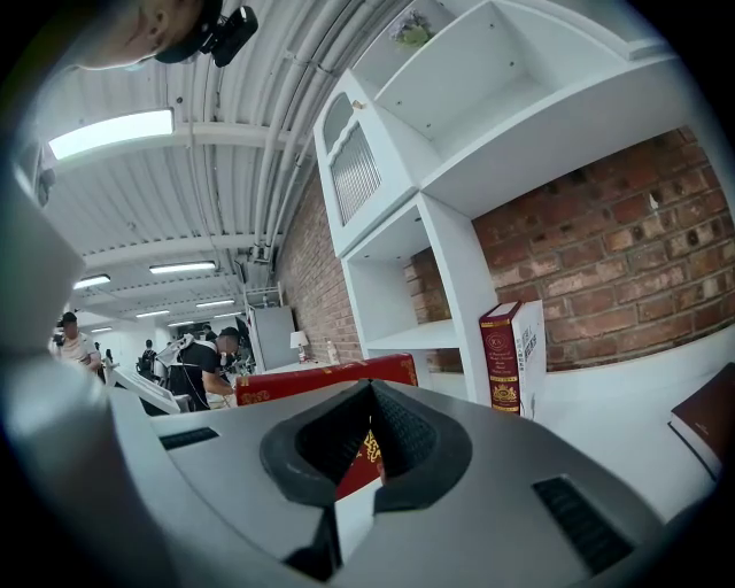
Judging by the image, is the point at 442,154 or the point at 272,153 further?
the point at 272,153

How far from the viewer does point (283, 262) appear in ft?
8.664

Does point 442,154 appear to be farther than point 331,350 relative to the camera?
No

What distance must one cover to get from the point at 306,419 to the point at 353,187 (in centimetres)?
45.8

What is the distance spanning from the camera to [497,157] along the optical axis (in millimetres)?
189

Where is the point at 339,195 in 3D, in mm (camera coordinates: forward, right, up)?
(453, -89, 279)

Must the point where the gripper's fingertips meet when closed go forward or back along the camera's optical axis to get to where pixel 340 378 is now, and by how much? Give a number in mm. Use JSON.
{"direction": "forward", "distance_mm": 88}

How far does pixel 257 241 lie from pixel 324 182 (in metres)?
2.344

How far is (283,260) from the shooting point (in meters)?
2.623

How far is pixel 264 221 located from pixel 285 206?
718 mm

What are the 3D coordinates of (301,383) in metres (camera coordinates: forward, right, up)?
(0.171, -0.076, -0.099)

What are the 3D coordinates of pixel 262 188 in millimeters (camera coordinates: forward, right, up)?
(1395, -1064, 1030)

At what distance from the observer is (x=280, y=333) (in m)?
2.079

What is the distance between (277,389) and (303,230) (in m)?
1.809

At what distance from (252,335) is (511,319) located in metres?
2.600

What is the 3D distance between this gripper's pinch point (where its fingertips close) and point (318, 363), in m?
1.723

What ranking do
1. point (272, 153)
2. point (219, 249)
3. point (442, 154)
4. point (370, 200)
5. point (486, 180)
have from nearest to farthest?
point (486, 180) → point (370, 200) → point (442, 154) → point (272, 153) → point (219, 249)

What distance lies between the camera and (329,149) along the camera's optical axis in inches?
18.77

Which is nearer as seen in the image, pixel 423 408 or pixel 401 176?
pixel 423 408

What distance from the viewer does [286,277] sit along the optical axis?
8.160ft

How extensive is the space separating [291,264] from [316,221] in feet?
3.448

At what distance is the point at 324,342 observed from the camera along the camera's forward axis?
1539 mm

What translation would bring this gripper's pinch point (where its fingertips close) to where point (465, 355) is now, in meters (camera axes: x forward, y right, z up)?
(0.122, 0.147, -0.038)

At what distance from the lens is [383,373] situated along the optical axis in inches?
8.91

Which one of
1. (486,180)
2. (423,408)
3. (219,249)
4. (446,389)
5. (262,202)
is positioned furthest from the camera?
(219,249)

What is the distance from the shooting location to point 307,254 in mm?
1639

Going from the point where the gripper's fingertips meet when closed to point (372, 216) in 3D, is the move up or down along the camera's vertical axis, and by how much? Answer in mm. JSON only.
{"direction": "up", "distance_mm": 209}
